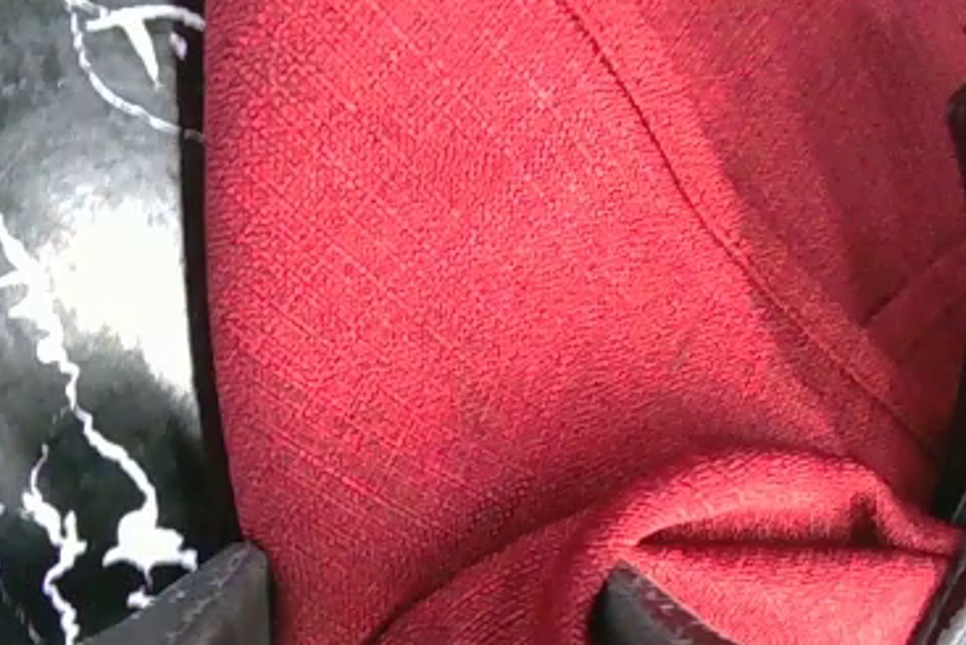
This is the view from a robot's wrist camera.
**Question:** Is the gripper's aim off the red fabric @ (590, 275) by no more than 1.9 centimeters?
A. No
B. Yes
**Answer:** A. No

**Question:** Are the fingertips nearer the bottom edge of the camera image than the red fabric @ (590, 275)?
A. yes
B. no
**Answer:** A. yes

